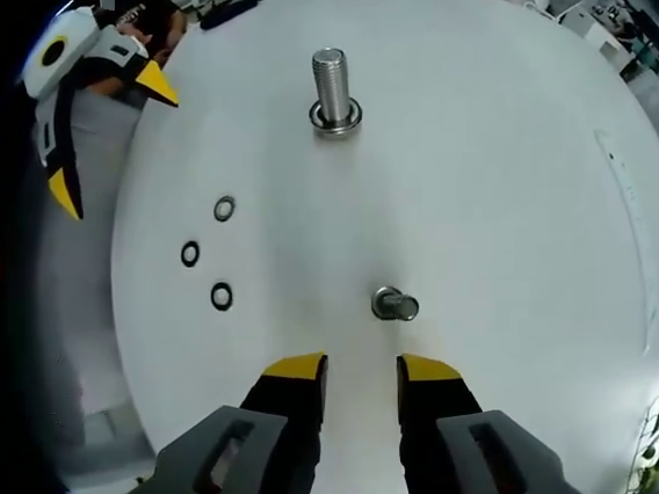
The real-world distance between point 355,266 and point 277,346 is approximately 7.0 centimeters.
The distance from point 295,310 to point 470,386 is 12.4 centimeters.
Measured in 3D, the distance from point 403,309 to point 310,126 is 14.5 centimeters.
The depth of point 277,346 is 14.2 centimeters.
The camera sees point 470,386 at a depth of 12.0 centimeters.
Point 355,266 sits 14.6 centimeters from the camera.
